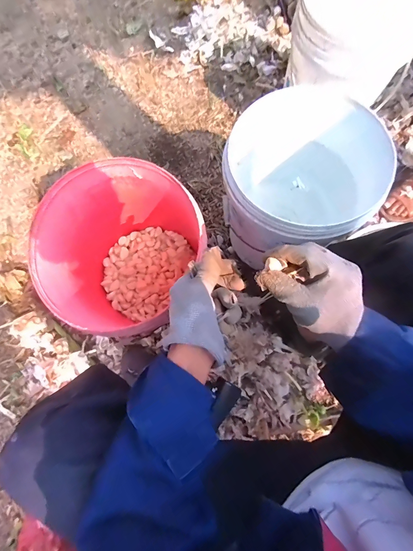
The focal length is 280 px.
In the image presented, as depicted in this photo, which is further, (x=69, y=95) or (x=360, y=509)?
(x=69, y=95)

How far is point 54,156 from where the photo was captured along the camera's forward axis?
3.058 ft

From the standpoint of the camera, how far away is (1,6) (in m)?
1.111

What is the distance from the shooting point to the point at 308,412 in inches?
28.33

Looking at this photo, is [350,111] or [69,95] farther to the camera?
[69,95]

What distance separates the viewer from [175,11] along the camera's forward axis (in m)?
1.077

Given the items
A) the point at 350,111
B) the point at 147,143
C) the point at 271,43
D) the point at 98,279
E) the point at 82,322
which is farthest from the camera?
the point at 271,43

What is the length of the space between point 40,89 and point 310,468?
134.1 cm

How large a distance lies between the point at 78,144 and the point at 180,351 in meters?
0.911

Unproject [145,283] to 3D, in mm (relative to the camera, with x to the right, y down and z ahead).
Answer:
(-161, 20, 746)

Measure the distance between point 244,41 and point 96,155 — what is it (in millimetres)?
690

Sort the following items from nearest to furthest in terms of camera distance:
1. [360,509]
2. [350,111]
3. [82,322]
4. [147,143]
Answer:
[360,509] < [82,322] < [350,111] < [147,143]

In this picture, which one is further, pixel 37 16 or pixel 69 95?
pixel 37 16

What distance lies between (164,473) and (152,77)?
46.77 inches

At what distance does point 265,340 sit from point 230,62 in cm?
100.2

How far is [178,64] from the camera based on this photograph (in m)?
1.033

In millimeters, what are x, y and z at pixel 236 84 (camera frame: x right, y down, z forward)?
(109, -689, 1017)

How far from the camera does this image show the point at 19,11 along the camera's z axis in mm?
1111

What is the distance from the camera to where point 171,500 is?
0.929ft

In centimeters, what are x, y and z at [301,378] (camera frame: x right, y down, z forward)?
(25.7, 27.8, 76.3)

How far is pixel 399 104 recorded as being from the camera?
95.5cm

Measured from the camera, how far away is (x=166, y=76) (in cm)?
102.3

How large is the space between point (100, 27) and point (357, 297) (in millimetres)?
1349
